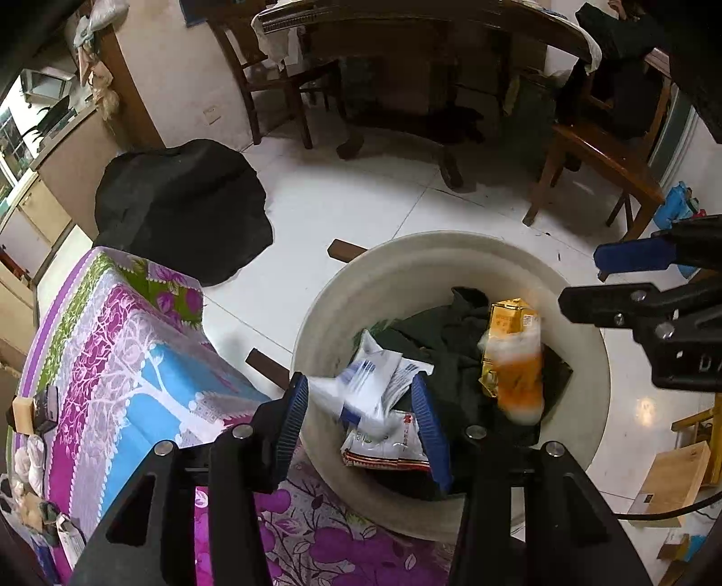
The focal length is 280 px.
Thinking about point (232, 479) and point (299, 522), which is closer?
point (232, 479)

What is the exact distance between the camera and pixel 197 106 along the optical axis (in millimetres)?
928

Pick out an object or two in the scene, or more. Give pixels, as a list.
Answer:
- table [113,352]

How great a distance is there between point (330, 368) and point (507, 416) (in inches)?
6.83

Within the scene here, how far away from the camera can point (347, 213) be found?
942 millimetres

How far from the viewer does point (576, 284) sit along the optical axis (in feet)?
2.348

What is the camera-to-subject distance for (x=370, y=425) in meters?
0.185

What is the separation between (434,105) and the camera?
2.753 ft

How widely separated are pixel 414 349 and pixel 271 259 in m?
0.708

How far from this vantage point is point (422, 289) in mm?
275

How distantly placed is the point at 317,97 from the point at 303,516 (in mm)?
2121

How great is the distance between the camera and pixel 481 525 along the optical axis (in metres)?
0.041

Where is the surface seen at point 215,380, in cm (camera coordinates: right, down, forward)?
(-12.4, 6.3, 21.1)

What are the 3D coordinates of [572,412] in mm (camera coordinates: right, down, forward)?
(183, 91, 174)

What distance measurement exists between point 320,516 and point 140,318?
21.3 cm

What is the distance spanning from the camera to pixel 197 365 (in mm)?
206

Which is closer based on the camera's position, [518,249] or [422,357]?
[518,249]
